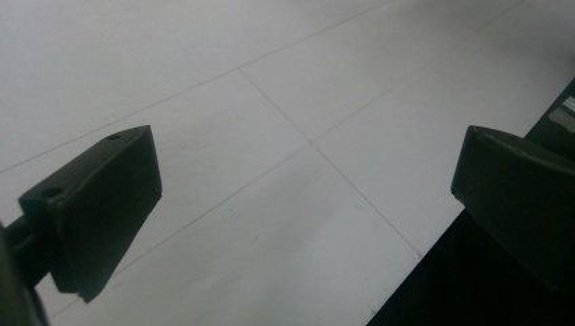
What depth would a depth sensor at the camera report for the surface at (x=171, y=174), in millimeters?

192 mm

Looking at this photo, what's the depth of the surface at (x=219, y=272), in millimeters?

166 mm

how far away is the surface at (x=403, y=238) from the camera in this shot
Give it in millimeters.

196 mm

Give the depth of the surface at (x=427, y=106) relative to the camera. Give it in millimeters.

264 mm

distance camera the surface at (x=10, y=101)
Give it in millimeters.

199 mm

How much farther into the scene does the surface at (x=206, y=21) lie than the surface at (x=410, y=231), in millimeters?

74 mm

